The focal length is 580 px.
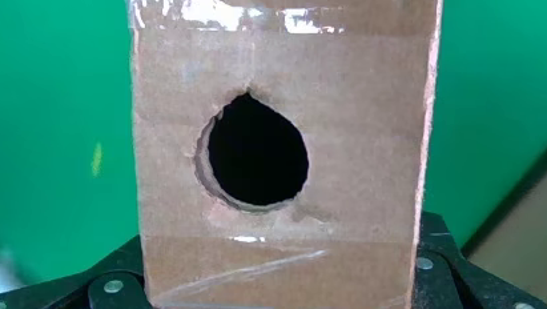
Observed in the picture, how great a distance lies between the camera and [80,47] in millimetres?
478

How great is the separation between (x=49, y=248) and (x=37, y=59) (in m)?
0.160

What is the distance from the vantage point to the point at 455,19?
1.335ft

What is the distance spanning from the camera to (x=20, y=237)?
504mm

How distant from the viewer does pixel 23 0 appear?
486mm

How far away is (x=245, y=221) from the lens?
100mm

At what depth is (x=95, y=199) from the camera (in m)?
0.486

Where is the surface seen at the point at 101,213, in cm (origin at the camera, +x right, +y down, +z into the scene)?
(-14.4, 5.0, 48.5)

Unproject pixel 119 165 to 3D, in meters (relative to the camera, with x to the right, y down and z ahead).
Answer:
(-0.127, 0.010, 0.478)

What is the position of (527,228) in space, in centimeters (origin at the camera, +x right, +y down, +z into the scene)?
(17.4, 5.1, 39.2)

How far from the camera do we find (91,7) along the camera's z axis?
473 millimetres

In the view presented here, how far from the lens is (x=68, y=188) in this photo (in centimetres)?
49.1

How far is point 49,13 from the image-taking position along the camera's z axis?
0.482 metres
